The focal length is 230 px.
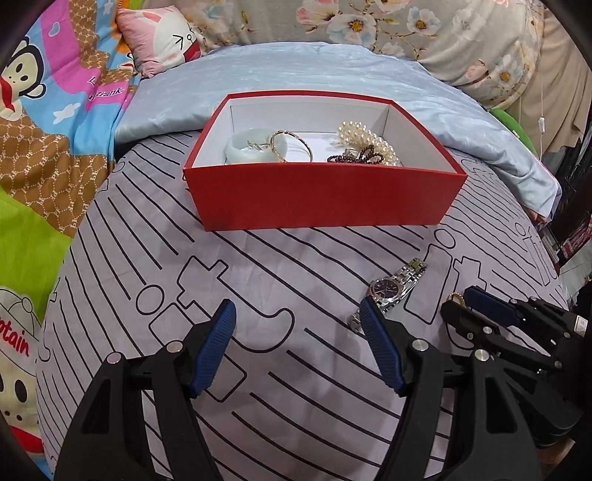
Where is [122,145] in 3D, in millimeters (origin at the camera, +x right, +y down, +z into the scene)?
(-292, -159, 276)

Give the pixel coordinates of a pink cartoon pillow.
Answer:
[163, 37]

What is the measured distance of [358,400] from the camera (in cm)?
11.3

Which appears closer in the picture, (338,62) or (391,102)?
(391,102)

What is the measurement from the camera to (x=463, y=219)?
20.8cm

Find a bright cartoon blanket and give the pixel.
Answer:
[44,111]

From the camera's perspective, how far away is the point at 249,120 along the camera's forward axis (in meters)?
0.28

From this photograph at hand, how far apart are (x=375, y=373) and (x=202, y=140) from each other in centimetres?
22.1

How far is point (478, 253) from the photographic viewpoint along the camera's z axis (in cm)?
18.2

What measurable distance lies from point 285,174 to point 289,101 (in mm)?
180

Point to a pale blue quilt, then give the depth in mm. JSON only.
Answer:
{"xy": [296, 78], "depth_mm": 381}

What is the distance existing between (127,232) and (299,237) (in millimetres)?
167

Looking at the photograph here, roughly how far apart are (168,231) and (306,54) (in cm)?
80.8

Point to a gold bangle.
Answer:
(291, 146)

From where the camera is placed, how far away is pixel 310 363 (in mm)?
128

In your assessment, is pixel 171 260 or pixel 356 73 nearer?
pixel 171 260

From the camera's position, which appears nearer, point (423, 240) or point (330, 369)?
point (330, 369)

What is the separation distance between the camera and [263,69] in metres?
0.43

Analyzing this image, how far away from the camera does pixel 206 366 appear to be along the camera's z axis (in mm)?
72

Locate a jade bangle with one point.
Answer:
[248,150]

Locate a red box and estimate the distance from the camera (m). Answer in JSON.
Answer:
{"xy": [322, 200], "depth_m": 0.167}

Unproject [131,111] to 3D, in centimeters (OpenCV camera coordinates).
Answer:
(-31.5, -24.6, 29.6)

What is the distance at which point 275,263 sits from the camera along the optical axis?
169mm
